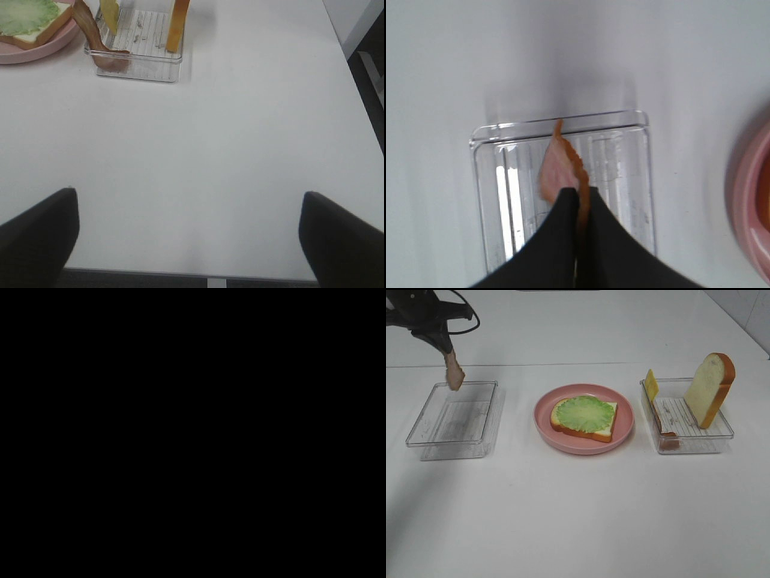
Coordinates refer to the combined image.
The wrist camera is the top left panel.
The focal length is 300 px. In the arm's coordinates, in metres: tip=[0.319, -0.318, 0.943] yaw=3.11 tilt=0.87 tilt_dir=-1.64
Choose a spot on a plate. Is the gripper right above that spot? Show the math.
Plate: pixel (37, 52)
Going straight down, the gripper lands at: (176, 265)
Offset right in the image ≈ -0.201 m
Offset up in the image ≈ 0.273 m
Image right, in the arm's axes = (cos(yaw), sin(yaw)) = (cos(3.11), sin(3.11)) = (-1.000, 0.032)
Image up, in the arm's axes = (-sin(yaw), cos(yaw)) = (-0.032, -1.000)
Move = offset right × image right + offset up × image up = -0.201 × (-1.000, 0.032) + 0.273 × (-0.032, -1.000) = (0.192, -0.279) m
Target = tip + move = (0.319, -0.318) + (0.192, -0.279) = (0.511, -0.597) m
Length of the move = √(0.192² + (-0.279)²) = 0.339 m
Lined up (within 0.02 m)? 0.339 ≥ 0.02, so no
